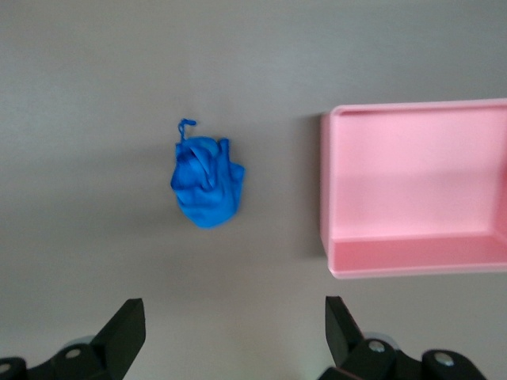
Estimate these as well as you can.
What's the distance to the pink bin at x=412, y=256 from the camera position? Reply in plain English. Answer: The range from the camera to the pink bin at x=412, y=256 is 0.480 m.
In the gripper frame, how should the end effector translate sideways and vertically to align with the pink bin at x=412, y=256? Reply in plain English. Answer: Aligning the claw with the pink bin at x=412, y=256 in the gripper's own frame takes 0.261 m to the right and 0.080 m down.
